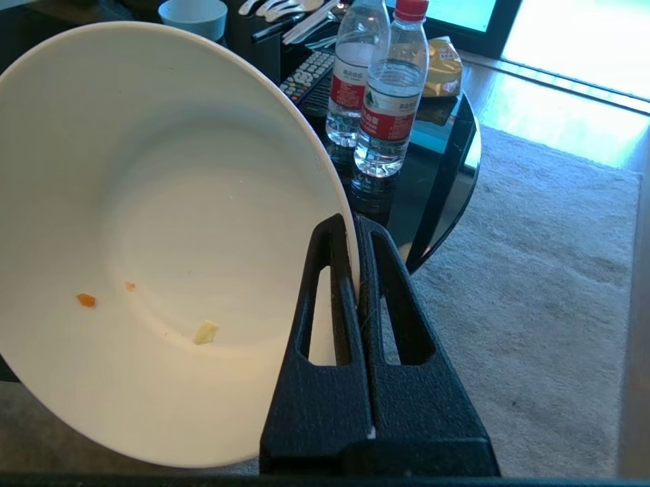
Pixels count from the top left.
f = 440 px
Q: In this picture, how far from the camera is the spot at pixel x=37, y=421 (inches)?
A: approx. 29.5 inches
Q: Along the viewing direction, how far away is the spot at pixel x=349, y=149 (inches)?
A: approx. 23.7 inches
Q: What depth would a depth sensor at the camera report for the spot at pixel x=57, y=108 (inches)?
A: approx. 5.2 inches
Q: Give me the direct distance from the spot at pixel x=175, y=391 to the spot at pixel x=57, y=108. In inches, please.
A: approx. 4.0 inches
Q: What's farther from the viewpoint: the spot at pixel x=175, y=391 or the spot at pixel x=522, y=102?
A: the spot at pixel x=522, y=102
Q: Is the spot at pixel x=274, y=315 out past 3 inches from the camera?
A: yes
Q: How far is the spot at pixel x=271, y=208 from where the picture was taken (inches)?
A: approx. 6.3 inches
